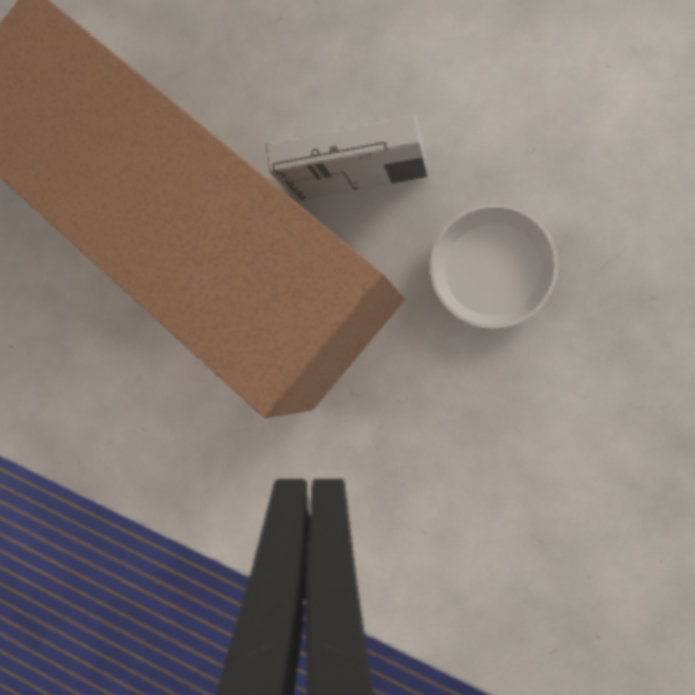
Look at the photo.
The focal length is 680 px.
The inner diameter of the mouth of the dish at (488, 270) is 5.9 cm.
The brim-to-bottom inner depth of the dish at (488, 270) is 1.2 cm.
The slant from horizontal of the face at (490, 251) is 0 deg.
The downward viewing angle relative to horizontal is 79 deg.
